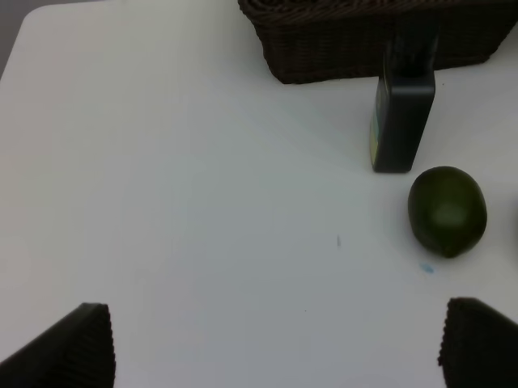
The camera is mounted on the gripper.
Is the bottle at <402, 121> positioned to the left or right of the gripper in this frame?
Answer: right
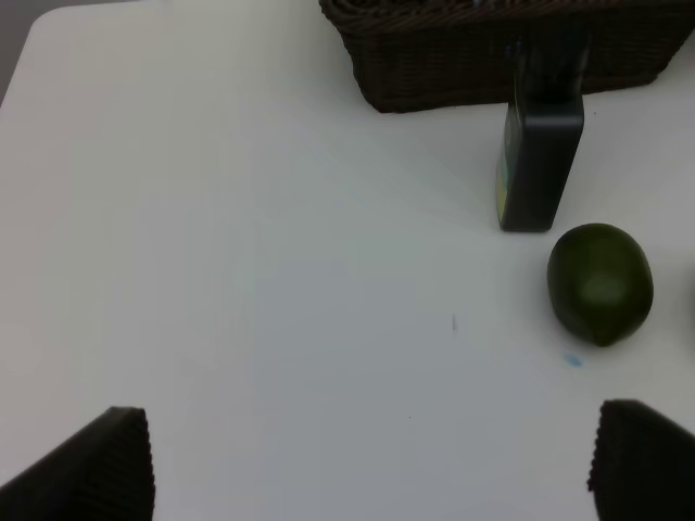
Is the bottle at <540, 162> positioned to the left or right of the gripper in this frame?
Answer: right
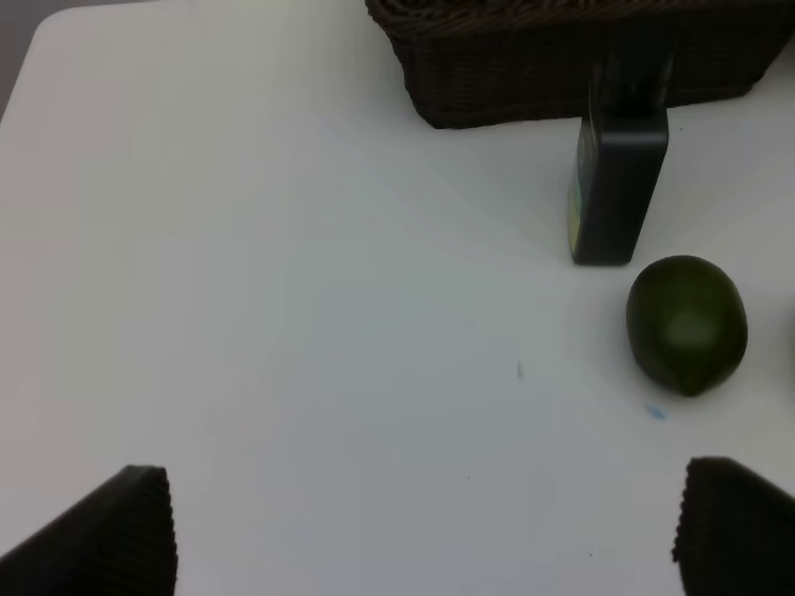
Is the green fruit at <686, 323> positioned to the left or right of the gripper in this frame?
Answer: right
